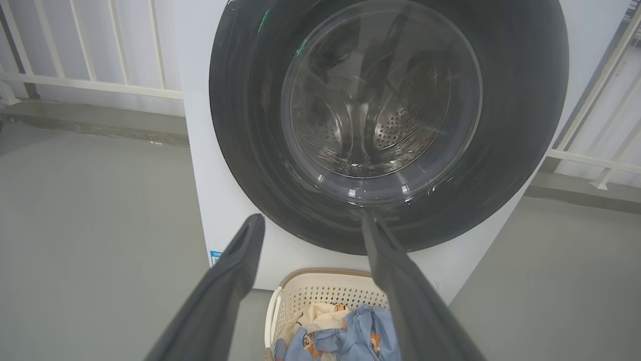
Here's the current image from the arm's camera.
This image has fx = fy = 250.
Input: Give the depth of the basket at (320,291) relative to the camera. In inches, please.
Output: About 21.0 in.
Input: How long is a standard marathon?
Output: About 42.2 kilometres
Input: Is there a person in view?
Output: No, nobody is visible.
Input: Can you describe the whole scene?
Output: A white front-loading washing machine with a dark round door stands on a grey floor, with white railings on both sides. A light-coloured basket of clothes sits in front of it, and two dark gripper fingers reach in from the bottom of the view.
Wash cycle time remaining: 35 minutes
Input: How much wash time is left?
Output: There are 35 minutes left in the wash cycle.
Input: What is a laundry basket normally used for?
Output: It is used for holding and carrying clothes before or after washing.
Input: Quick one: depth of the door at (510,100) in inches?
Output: Its depth is about 12.6 in.
